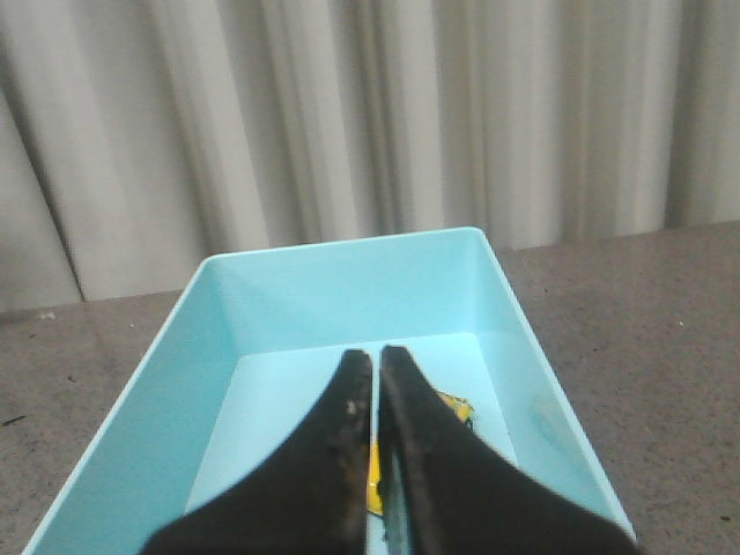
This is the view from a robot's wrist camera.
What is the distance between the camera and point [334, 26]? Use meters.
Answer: 0.565 m
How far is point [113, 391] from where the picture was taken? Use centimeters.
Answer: 49.6 cm
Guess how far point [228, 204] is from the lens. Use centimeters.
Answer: 64.5 cm
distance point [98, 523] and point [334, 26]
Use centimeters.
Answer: 46.8 cm
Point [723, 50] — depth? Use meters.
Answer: 0.588 m
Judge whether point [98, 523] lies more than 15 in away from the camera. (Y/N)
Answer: N
